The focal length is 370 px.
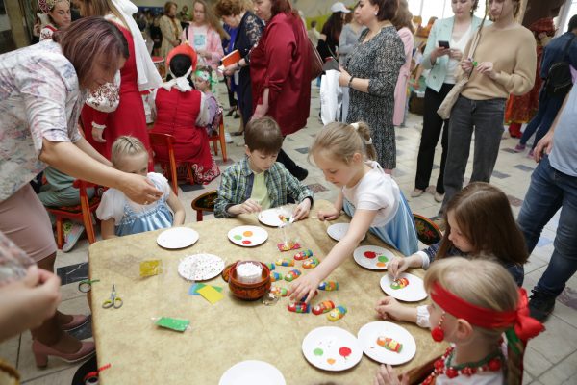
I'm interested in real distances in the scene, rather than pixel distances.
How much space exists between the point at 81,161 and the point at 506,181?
14.7 feet

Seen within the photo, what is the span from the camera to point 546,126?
15.3 ft

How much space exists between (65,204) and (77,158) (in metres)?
1.82

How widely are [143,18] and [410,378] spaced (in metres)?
9.75

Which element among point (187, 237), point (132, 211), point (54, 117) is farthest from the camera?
point (132, 211)

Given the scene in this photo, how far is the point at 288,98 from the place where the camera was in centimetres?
298

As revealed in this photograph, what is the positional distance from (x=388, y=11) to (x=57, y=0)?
268 centimetres

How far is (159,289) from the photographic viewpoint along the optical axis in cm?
130

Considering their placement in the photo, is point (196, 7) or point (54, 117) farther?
point (196, 7)

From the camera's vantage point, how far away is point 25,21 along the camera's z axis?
535 centimetres

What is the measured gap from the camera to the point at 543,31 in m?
5.21

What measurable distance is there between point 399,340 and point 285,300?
0.39 m

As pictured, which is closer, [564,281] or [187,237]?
[187,237]

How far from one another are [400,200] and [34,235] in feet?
5.30

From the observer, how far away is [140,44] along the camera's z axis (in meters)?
2.42

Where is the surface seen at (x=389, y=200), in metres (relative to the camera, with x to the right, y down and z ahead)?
(0.42, 0.03, 1.53)

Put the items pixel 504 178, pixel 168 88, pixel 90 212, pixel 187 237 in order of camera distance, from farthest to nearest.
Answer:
pixel 504 178 > pixel 168 88 > pixel 90 212 > pixel 187 237

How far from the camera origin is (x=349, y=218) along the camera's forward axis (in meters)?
1.83

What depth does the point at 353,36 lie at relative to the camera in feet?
19.6

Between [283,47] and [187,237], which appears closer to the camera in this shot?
[187,237]

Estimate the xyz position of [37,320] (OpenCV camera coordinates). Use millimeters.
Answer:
(-480, 244, 704)

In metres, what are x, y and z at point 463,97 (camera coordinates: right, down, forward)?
(1.31, -0.71, 2.75)

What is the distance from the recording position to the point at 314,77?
3.10m
